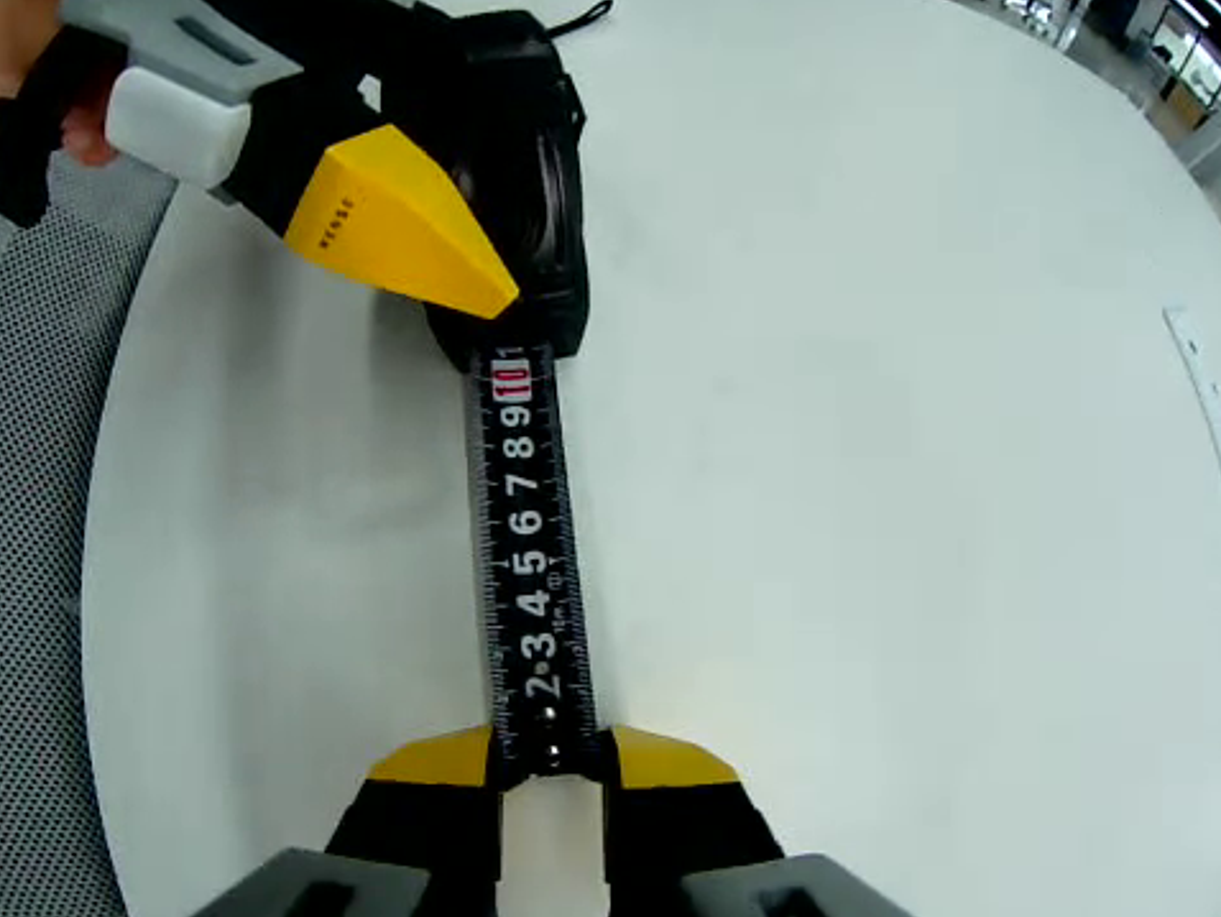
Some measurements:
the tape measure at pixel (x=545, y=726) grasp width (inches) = 0.9
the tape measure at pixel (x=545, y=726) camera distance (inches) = 4.4
